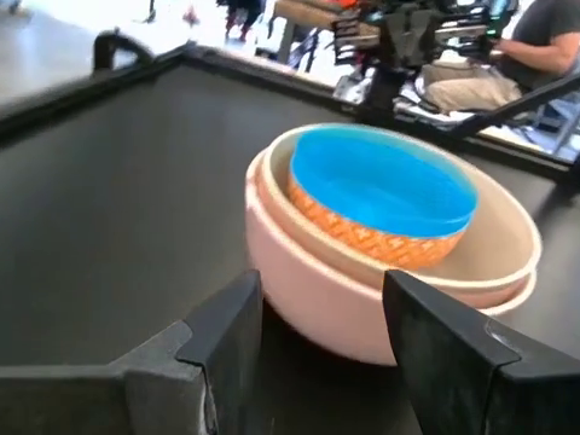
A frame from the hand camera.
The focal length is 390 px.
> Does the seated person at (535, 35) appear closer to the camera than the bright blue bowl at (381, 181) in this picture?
no
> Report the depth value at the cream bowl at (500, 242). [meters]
The cream bowl at (500, 242) sits 0.245 m from the camera.
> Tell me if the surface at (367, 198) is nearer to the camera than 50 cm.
yes
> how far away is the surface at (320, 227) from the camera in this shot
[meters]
Along the camera's viewing axis, the surface at (320, 227) is 0.214 m out.
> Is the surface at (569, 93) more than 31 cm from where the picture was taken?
yes
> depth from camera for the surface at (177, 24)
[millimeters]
The distance between the lens and the surface at (177, 24) is 2955 mm.
